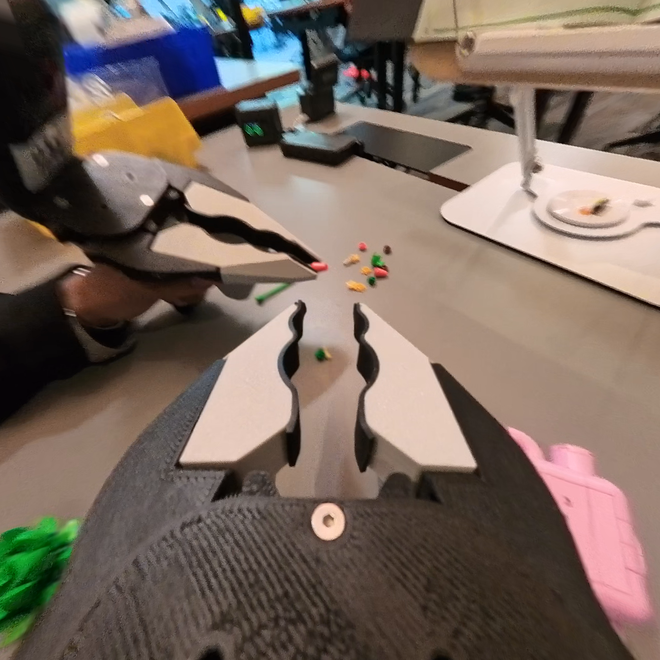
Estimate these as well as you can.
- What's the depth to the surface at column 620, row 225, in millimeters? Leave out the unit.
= 246
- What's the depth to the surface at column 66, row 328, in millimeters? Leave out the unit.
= 224
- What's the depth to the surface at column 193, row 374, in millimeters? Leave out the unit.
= 227
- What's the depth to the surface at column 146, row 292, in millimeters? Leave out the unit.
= 221
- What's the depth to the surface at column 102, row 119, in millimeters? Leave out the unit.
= 405
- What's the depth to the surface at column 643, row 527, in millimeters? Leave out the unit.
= 130
